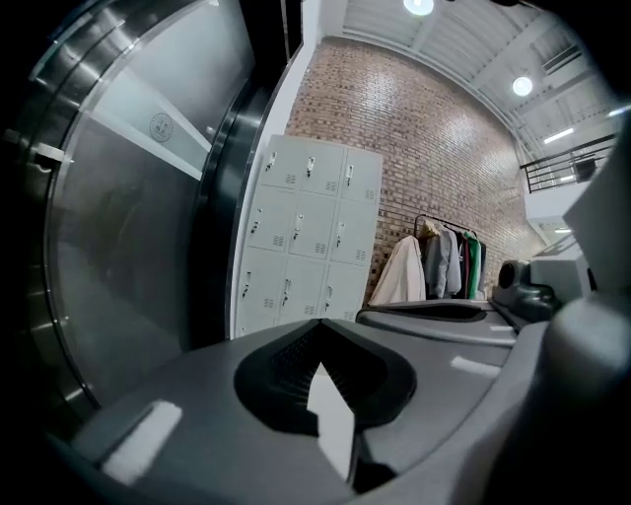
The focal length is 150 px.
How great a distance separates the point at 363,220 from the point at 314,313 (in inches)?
29.05

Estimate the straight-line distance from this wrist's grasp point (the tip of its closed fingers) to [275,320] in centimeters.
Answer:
102.7

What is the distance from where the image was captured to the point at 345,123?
139.2cm

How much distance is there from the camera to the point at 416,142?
4.732 feet

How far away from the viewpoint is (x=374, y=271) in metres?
1.43

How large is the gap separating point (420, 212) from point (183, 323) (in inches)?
89.91

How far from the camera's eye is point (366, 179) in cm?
100.0

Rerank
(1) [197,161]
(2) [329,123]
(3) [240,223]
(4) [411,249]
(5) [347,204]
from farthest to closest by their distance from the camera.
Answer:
1. (2) [329,123]
2. (4) [411,249]
3. (5) [347,204]
4. (3) [240,223]
5. (1) [197,161]

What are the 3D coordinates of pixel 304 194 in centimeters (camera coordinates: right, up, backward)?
(-8.1, 38.4, -98.3)

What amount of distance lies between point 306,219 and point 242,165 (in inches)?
21.21

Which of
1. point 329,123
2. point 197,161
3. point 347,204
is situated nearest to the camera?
point 197,161

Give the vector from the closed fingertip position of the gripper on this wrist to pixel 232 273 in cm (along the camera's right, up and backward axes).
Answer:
(-53.7, -9.3, -75.4)

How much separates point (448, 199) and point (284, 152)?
198.8 cm

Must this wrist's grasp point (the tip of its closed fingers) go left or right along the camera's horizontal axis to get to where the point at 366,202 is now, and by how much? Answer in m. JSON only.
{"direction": "right", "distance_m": 0.350}

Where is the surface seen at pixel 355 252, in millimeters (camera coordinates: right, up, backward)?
(272, -16, -1005)

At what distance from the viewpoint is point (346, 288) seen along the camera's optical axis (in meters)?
1.00

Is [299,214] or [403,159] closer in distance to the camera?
[299,214]

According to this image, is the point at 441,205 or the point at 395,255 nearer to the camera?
the point at 395,255

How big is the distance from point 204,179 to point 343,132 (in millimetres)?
1484

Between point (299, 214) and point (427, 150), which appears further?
point (427, 150)

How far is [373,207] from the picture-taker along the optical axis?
1.00 metres

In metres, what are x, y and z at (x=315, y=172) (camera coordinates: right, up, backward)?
(-0.007, 0.558, -0.983)

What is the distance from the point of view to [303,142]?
0.97 meters

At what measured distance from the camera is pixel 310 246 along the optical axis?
0.99 meters

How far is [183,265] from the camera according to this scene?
0.66m

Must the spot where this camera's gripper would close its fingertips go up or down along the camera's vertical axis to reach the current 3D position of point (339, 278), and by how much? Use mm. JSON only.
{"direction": "down", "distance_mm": 139}

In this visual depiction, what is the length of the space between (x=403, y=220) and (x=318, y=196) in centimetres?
102.5
